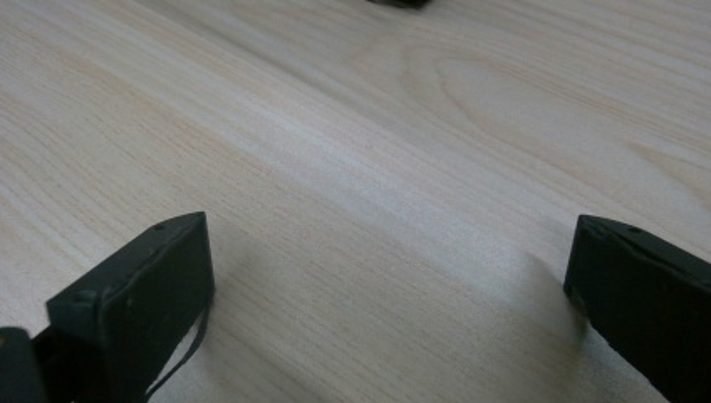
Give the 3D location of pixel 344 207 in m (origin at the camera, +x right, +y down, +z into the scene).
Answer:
(-0.003, 0.002, 0.109)

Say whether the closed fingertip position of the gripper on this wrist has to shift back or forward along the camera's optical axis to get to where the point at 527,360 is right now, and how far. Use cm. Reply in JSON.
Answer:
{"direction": "back", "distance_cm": 2.3}

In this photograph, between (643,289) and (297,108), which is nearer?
(643,289)

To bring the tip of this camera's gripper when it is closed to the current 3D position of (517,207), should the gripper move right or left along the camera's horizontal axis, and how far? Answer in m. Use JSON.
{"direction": "right", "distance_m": 0.040}

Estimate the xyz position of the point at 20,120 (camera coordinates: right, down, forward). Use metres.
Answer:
(-0.114, -0.028, 0.124)

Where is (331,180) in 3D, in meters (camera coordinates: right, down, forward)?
(-0.007, -0.006, 0.113)

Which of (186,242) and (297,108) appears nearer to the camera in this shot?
(186,242)

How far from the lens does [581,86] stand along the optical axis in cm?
13.1

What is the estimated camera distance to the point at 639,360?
67mm

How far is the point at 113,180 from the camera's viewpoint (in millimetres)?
113

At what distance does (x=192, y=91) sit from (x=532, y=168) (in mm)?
119

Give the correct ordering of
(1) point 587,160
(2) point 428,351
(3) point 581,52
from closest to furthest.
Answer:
(2) point 428,351, (1) point 587,160, (3) point 581,52

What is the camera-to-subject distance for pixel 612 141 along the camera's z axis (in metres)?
0.12

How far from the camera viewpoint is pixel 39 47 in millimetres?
140

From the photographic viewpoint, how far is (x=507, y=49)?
0.457 feet

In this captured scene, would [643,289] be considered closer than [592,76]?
Yes

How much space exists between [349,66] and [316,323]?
3.61 inches

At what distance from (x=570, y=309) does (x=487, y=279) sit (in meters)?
0.02

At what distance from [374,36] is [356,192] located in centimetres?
7.0

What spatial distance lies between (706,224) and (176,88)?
17.5 centimetres

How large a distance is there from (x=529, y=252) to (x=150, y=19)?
0.543 feet

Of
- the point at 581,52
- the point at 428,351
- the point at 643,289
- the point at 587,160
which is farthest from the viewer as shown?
the point at 581,52

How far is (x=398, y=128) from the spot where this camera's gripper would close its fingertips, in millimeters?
33

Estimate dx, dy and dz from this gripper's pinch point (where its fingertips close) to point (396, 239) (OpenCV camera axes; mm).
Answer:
(3, 4, -8)

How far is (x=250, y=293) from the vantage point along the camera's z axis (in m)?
0.10

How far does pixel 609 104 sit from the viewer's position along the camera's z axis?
12.7 centimetres

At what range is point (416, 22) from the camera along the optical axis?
146mm
